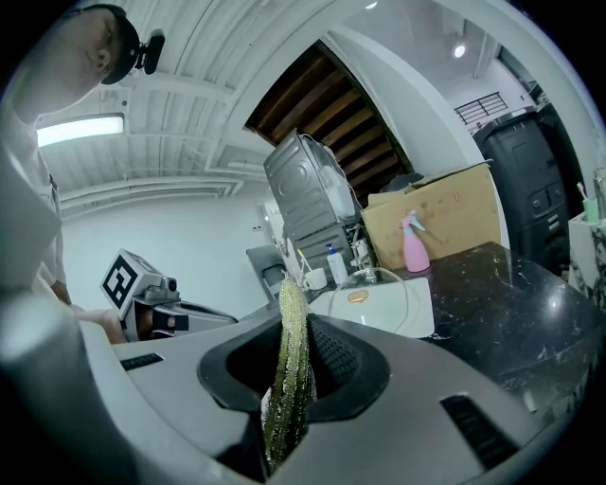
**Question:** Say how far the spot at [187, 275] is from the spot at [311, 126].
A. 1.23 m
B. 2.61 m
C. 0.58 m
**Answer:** B

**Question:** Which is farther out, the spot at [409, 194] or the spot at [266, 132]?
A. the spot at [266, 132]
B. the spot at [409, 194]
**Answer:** A

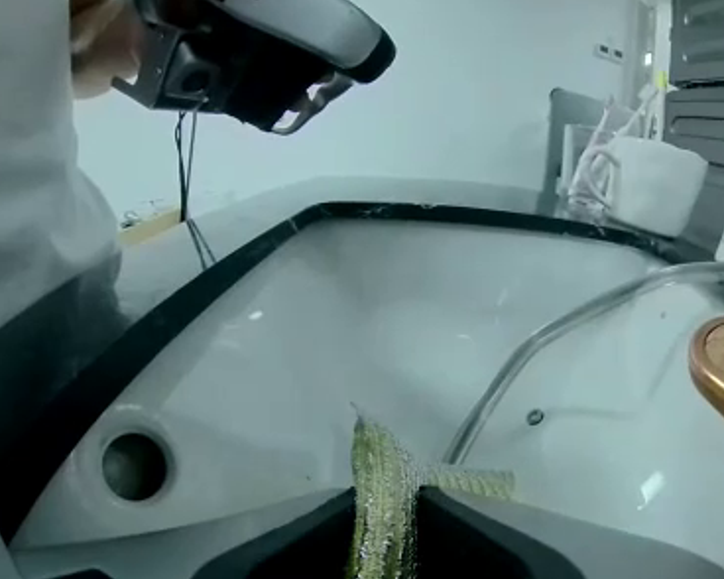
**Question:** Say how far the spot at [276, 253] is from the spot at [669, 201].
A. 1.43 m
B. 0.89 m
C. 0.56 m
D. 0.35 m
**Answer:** D

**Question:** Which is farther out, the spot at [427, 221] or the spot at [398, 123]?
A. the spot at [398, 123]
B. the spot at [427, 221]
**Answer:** A

